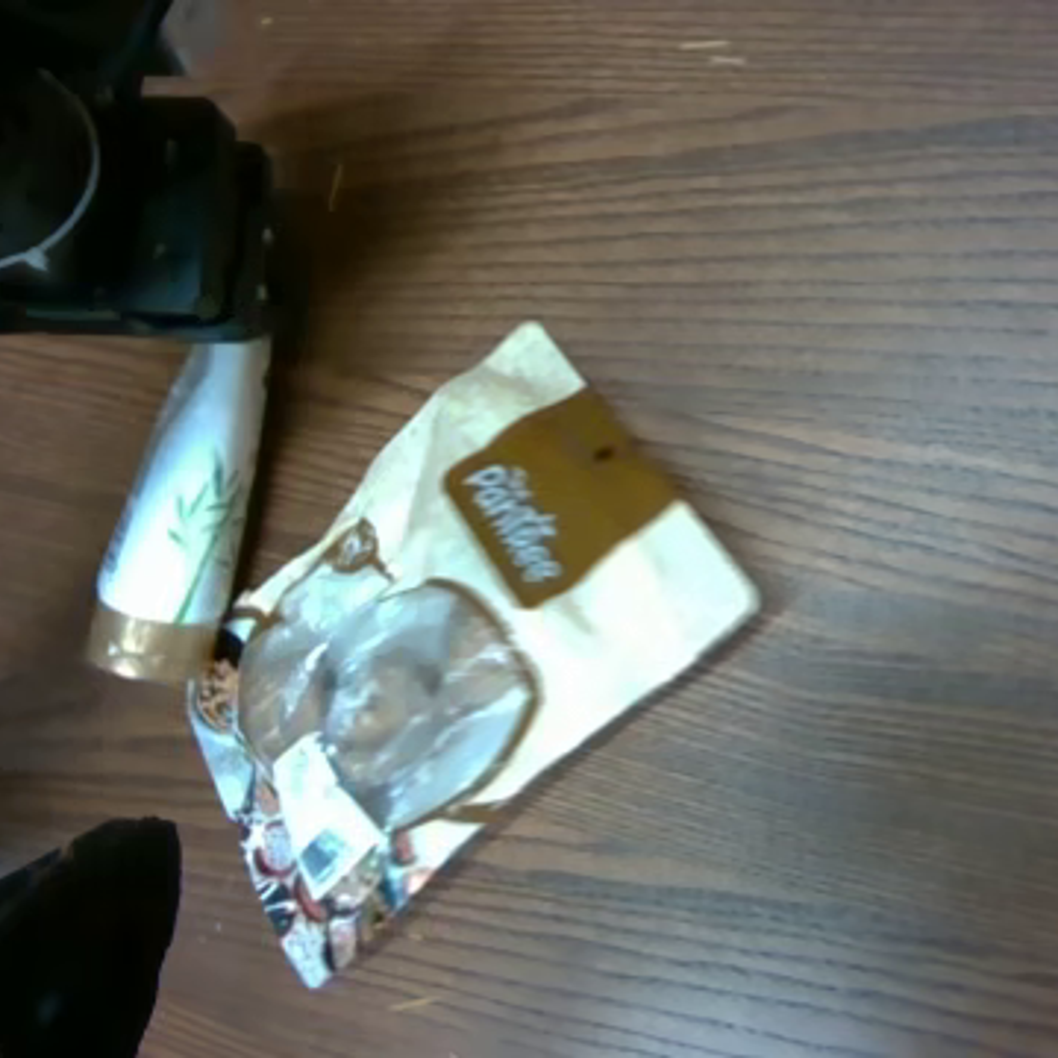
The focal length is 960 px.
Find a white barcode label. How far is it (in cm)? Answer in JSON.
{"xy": [333, 833], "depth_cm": 37.1}
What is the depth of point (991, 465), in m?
0.328
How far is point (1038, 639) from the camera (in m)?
0.321
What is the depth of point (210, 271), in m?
0.290
